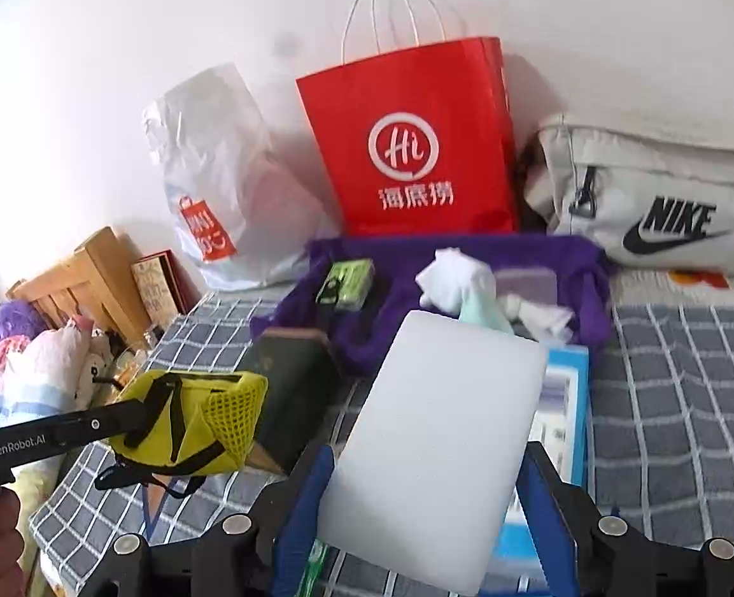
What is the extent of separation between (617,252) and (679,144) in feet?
0.507

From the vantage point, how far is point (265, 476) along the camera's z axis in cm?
31.0

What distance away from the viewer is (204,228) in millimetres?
503

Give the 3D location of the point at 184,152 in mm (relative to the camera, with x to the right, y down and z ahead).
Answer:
(-238, -191, 443)

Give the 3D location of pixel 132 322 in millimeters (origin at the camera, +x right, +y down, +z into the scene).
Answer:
(-640, 42, 927)

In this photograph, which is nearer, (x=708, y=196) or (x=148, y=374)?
(x=148, y=374)

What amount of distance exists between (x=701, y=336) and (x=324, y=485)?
384 millimetres

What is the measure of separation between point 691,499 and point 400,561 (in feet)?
0.766

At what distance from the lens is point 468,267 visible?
34.8cm

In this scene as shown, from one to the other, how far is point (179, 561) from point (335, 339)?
1.203ft

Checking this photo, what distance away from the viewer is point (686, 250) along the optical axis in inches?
13.30

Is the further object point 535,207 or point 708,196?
point 535,207

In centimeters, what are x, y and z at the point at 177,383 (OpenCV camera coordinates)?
(-12.3, 5.0, 22.7)

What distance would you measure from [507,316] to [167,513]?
381 millimetres

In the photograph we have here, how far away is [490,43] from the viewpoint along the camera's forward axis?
0.365 metres

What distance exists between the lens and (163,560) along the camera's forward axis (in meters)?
0.061

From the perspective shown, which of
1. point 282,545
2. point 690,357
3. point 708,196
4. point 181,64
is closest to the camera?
point 282,545

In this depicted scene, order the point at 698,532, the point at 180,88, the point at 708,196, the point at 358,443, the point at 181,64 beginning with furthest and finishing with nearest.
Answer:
the point at 181,64 > the point at 180,88 > the point at 708,196 > the point at 698,532 > the point at 358,443

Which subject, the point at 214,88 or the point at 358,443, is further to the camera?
the point at 214,88

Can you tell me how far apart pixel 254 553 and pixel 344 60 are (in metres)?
0.596

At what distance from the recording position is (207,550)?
0.061 metres

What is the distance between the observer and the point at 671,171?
0.319m

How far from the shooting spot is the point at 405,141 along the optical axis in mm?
434
